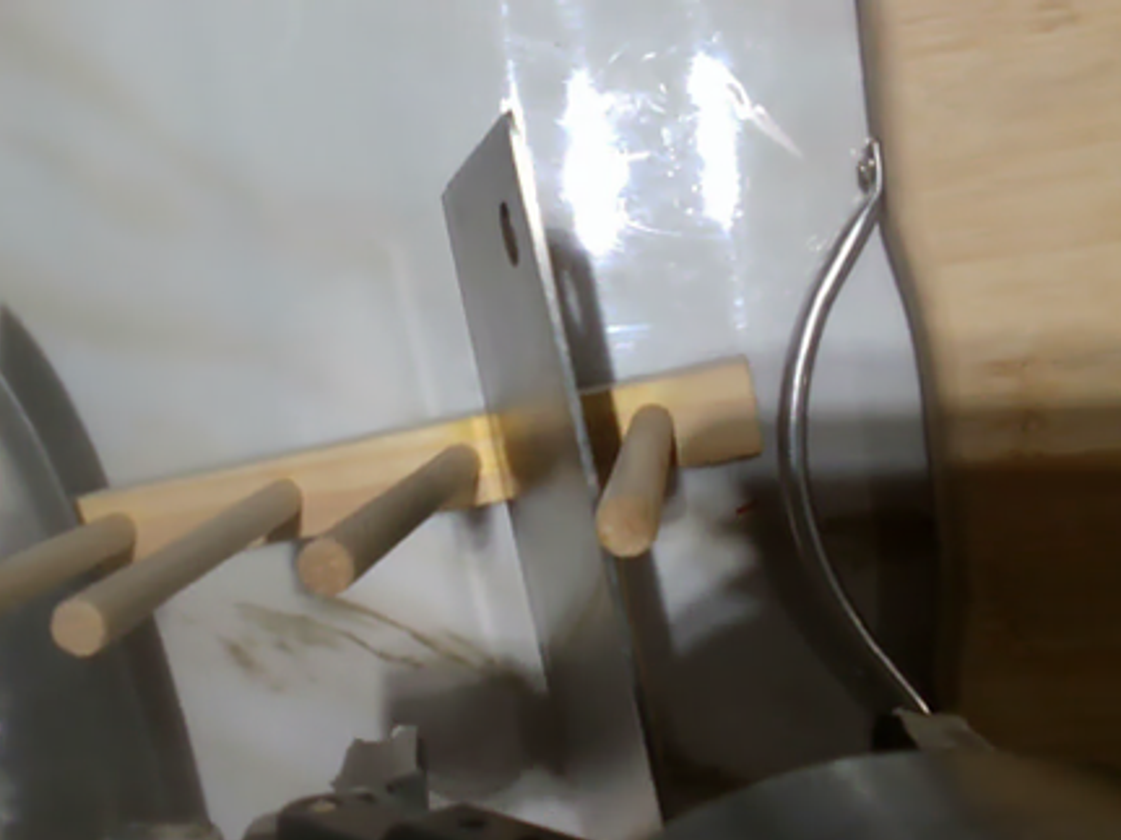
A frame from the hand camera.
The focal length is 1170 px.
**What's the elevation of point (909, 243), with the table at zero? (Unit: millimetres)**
Its height is 16 mm.

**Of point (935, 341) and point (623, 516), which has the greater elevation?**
It's point (623, 516).

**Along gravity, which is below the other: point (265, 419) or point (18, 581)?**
It's point (265, 419).

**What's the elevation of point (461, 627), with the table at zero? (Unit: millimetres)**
Its height is 0 mm.

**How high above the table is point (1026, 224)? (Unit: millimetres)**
Its height is 18 mm.

